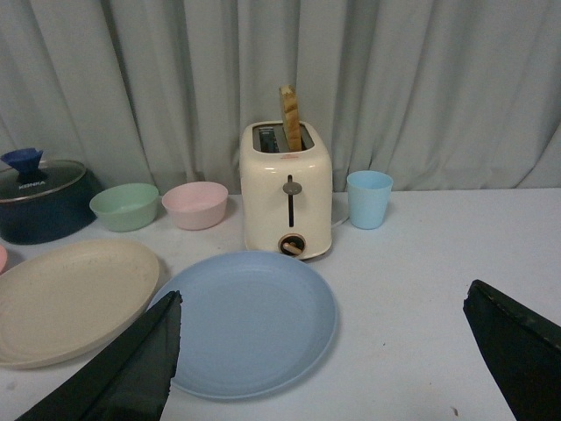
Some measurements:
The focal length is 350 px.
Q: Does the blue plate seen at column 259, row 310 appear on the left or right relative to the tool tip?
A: left
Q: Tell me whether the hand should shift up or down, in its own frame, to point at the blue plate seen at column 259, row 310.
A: down
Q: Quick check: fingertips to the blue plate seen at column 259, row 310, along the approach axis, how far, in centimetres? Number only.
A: 24.3
